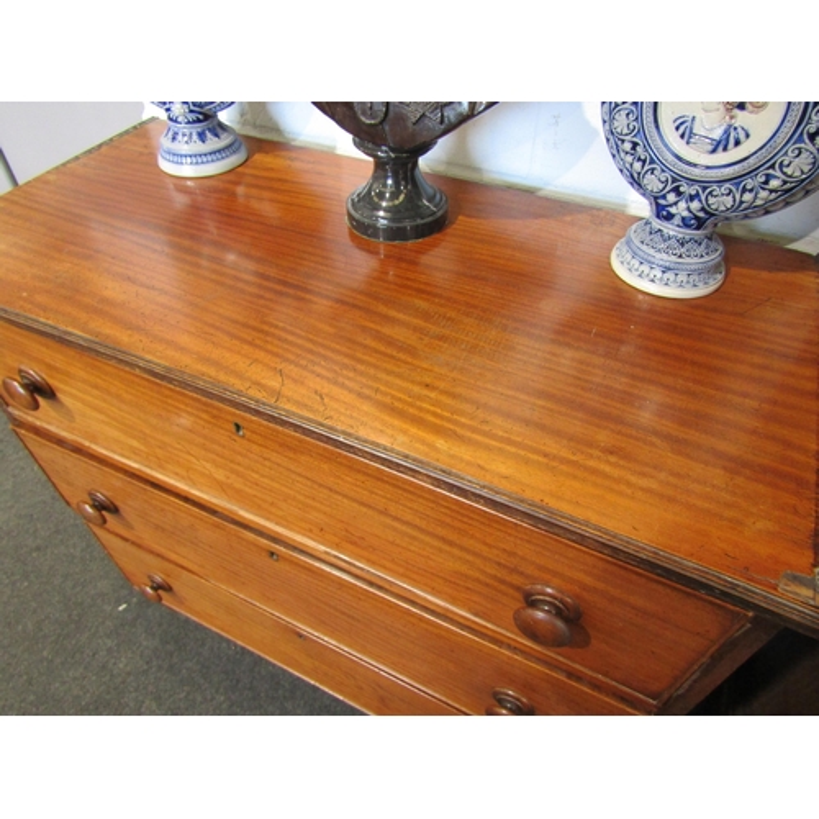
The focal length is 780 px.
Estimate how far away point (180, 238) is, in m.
0.884
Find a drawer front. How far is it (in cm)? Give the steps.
Location: (310, 593)
Edge pixels: (25, 436), (624, 711)
Size in the image = √((624 − 25)² + (711 − 436)²) = 659 px
Actual size ≈ 81.9 cm
Depth = focal length × actual size ÷ size in the image = 780 × 81.9 ÷ 659 = 96.9 cm
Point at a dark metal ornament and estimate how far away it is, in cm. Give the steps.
Location: (398, 164)
Edge pixels: (392, 241), (403, 102)
Size in the image = √((403 − 392)² + (241 − 102)²) = 139 px
Actual size ≈ 15.4 cm
Depth = focal length × actual size ÷ size in the image = 780 × 15.4 ÷ 139 = 86.4 cm
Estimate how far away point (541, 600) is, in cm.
71.3
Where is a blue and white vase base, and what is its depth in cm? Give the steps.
Location: (669, 261)
Edge pixels: (611, 251), (724, 271)
Size in the image = √((724 − 611)² + (271 − 251)²) = 115 px
Actual size ≈ 11.7 cm
Depth = focal length × actual size ÷ size in the image = 780 × 11.7 ÷ 115 = 79.4 cm
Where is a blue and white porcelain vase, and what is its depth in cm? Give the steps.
Location: (199, 140)
Edge pixels: (154, 104), (239, 164)
Size in the image = √((239 − 154)² + (164 − 104)²) = 104 px
Actual size ≈ 13.2 cm
Depth = focal length × actual size ÷ size in the image = 780 × 13.2 ÷ 104 = 99.0 cm
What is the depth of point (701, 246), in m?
0.781
